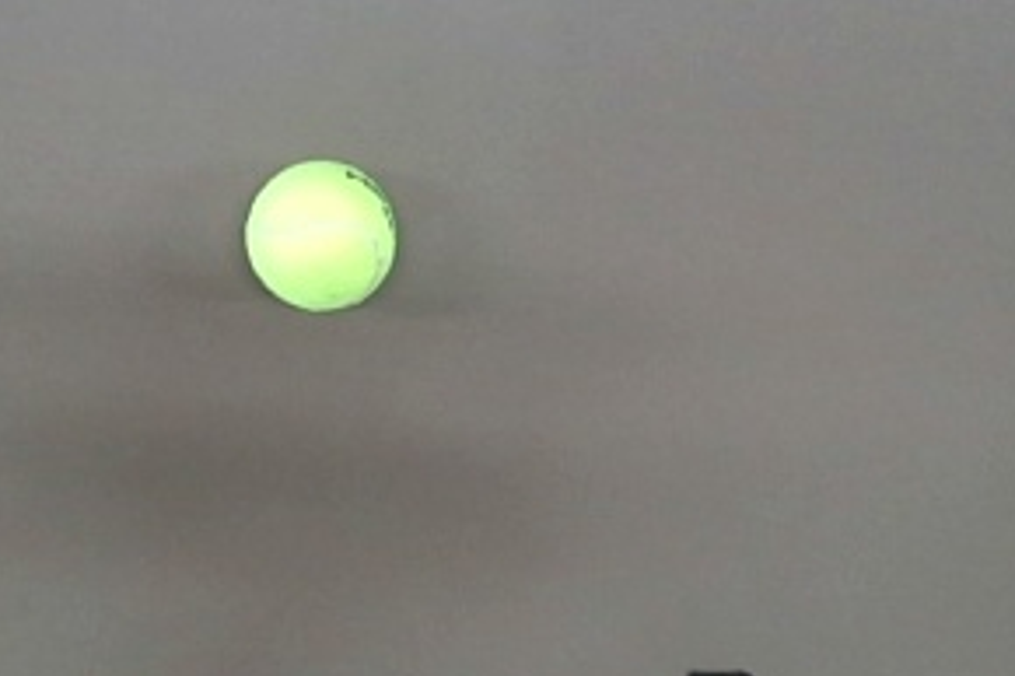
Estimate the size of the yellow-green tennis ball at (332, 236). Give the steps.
Real size ≈ 6.5 cm
Endpoints: (246, 236), (397, 236)
Size in pixels = 397 - 246 = 151 px
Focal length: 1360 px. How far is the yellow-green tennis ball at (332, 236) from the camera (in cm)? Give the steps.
Distance from the camera = focal length · real size / size in pixels = 1360 · 6.5 / 151 = 58.5 cm
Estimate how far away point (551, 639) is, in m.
0.671
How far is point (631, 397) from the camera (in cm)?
65.1
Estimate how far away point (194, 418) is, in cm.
64.4
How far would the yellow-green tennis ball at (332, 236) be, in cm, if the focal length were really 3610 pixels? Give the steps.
Distance from the camera = focal length · real size / size in pixels = 3610 · 6.5 / 151 = 155.4 cm
